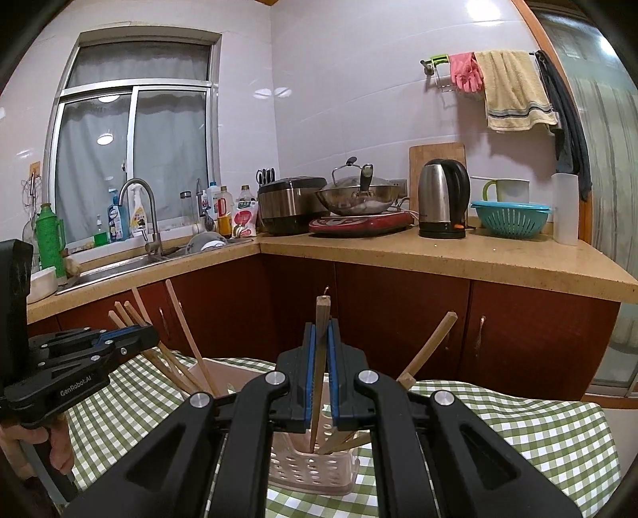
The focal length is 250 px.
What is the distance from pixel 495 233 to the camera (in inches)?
24.88

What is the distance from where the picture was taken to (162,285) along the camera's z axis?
64.5 cm

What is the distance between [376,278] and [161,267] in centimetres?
63.1

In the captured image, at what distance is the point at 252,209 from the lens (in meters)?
1.15

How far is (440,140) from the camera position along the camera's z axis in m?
0.85

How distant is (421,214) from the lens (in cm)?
68.4

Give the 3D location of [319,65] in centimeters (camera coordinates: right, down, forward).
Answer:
(-0.4, -125.5, 111.6)

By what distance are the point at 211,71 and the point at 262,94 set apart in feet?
1.41

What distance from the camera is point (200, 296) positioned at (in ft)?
2.46

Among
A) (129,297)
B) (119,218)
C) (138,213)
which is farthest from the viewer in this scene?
(138,213)

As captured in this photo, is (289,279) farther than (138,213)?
No

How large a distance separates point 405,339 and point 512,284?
0.972ft

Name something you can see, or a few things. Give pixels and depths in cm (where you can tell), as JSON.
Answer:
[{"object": "rice cooker", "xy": [291, 203], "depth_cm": 95.9}, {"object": "sink", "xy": [120, 267]}, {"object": "hob", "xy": [362, 224], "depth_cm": 73.3}, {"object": "kettle", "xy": [443, 199], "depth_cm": 60.6}, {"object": "kitchen counter", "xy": [439, 255], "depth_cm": 45.9}, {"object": "teal colander", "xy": [510, 219], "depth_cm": 53.9}]

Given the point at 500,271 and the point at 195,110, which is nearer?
the point at 500,271

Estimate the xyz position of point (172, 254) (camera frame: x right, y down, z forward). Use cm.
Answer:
(-65.2, -6.4, 94.1)

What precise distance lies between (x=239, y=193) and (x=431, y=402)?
132.8 cm

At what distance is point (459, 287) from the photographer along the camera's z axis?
44.4 cm

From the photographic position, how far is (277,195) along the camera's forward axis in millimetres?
953
